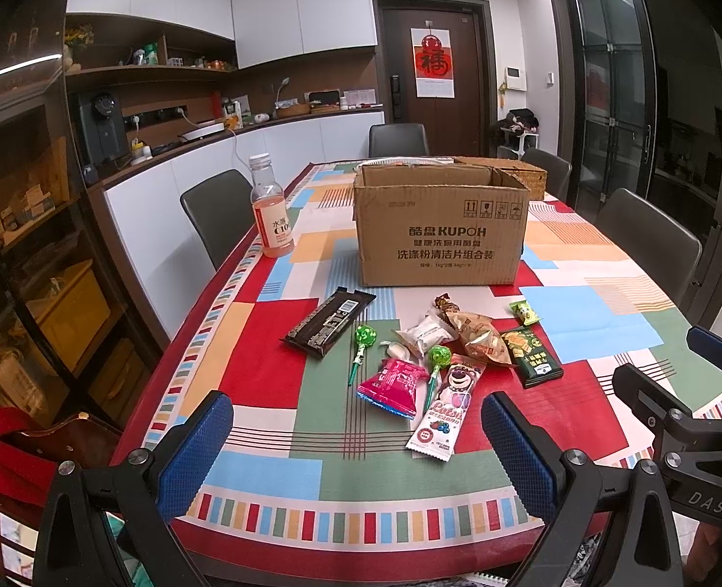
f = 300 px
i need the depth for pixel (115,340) 35.3in
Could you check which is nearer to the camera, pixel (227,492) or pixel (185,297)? pixel (227,492)
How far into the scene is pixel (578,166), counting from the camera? 62.2in
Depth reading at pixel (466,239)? 14.8in
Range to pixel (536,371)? 10.7in
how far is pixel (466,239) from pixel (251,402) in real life 12.8in
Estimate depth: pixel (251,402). 11.4in
